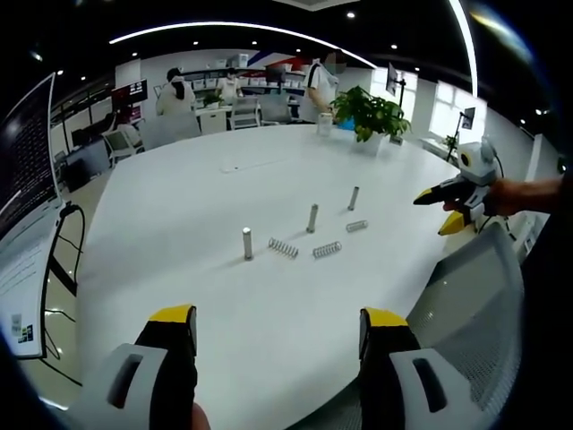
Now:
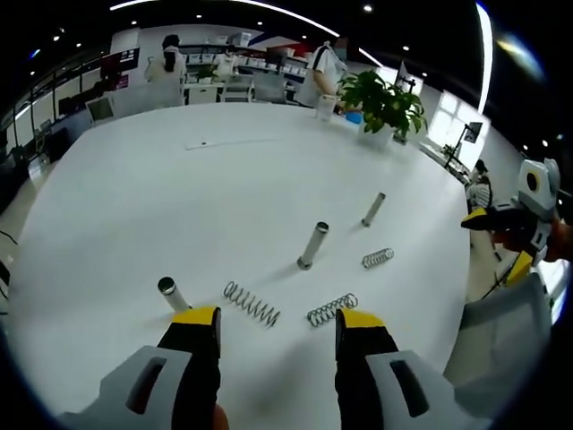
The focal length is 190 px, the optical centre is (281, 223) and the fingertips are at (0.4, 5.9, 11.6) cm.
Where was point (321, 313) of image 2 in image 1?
[320, 249]
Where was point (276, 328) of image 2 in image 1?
[295, 261]
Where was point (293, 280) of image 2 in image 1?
[304, 238]
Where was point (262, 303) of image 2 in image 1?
[288, 248]
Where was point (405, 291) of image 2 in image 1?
[377, 244]
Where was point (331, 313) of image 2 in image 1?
[326, 251]
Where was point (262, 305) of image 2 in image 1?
[288, 249]
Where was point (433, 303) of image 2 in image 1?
[402, 253]
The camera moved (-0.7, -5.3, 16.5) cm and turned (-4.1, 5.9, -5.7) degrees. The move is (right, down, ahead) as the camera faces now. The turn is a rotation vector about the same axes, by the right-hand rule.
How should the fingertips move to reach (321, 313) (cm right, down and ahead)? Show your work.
Match in image 1: (320, 249)
Lens distortion: too large to triangulate
Estimated depth: about 15.7 cm
Right of the camera: about 3.7 cm
Down from the camera: about 8.2 cm
Offset = (right, down, depth) - fingertips = (3.7, 8.2, 15.7) - (0.4, 5.9, 11.6) = (3.3, 2.3, 4.1) cm
Between the fingers? no
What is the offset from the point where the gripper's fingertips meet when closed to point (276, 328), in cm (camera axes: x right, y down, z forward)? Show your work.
Match in image 1: (295, 261)
Lens distortion: too large to triangulate
Estimated depth: about 14.4 cm
Right of the camera: about -0.5 cm
Down from the camera: about 8.9 cm
Offset = (right, down, depth) - fingertips = (-0.5, 8.9, 14.4) - (0.4, 5.9, 11.6) = (-0.9, 3.0, 2.8) cm
Between the fingers? no
